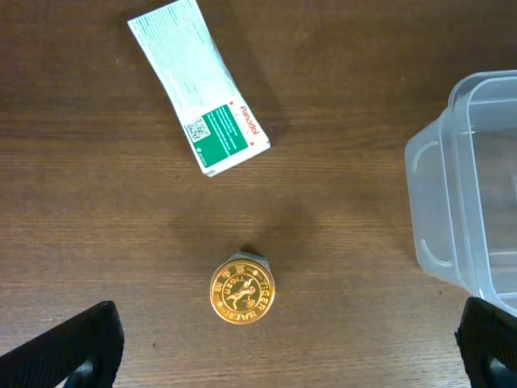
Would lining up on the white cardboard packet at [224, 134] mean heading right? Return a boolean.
False
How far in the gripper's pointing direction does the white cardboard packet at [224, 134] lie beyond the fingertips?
About 0.165 metres.
